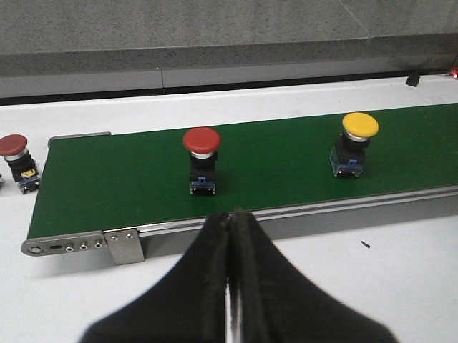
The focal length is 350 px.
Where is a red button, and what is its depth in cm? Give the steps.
Position in the image: (202, 141)
Endpoints: (183, 140), (220, 140)
Size in the image = 220 - 183 = 37 px
Actual size ~ 3.9 cm
Depth = focal length * actual size / size in the image = 350 * 3.9 / 37 = 36.9 cm
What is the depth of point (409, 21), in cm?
67.0
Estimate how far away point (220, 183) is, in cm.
42.1
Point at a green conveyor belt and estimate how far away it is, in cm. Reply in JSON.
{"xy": [105, 182], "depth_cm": 41.4}
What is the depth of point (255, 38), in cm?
60.8
